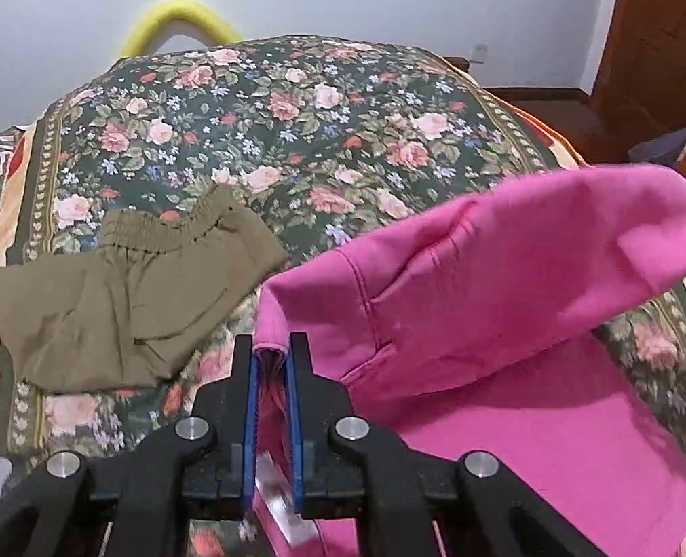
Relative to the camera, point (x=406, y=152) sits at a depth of 0.539m.
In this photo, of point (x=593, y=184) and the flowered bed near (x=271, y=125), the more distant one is the flowered bed near (x=271, y=125).
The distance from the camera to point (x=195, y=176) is 0.530m.
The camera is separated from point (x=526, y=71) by 1.799m.
